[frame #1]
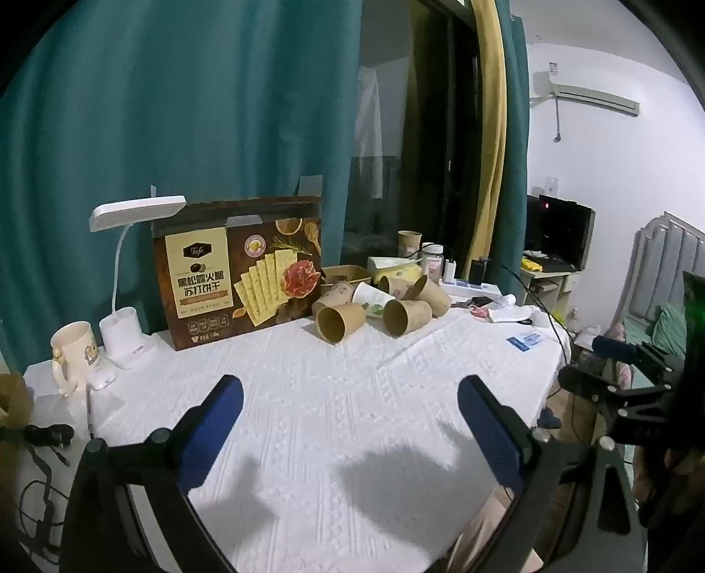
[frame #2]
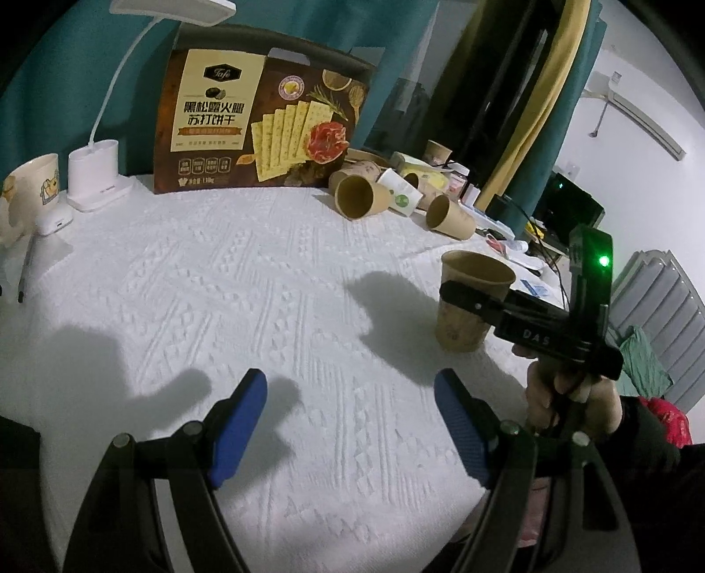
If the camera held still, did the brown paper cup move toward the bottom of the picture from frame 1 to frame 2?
no
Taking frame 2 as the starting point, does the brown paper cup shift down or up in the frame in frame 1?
down
